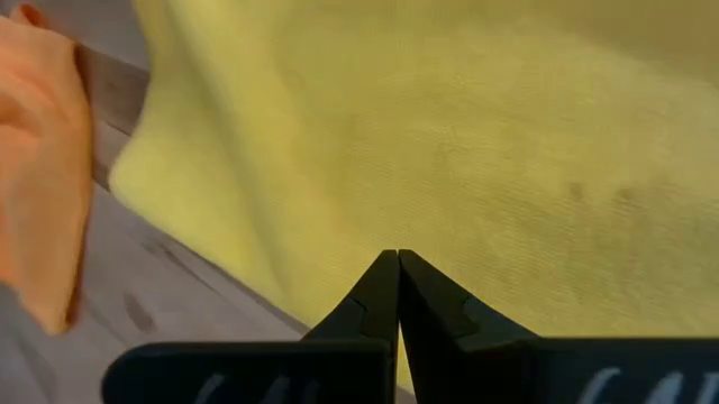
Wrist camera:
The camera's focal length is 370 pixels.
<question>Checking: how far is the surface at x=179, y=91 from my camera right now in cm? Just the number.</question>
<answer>20.0</answer>
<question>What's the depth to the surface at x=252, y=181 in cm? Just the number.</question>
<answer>17.5</answer>
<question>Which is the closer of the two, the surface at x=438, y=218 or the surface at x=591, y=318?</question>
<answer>surface at x=591, y=318</answer>
